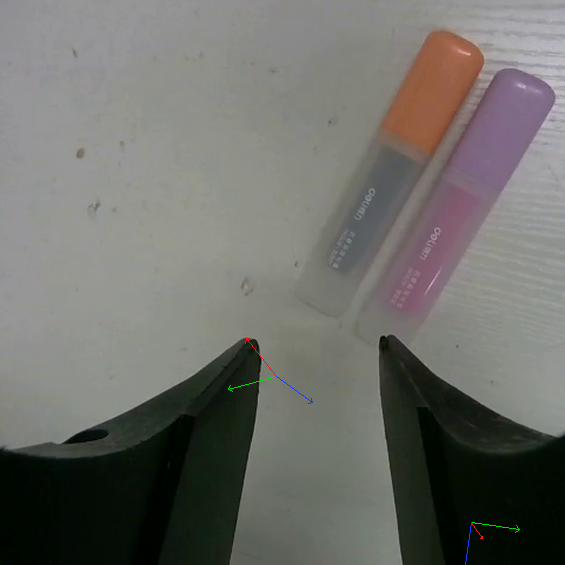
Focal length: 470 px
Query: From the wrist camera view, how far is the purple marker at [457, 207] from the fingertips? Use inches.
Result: 3.0
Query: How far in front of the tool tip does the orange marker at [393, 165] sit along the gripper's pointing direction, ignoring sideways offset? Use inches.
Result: 2.8
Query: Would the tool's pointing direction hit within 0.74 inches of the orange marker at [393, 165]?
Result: No.
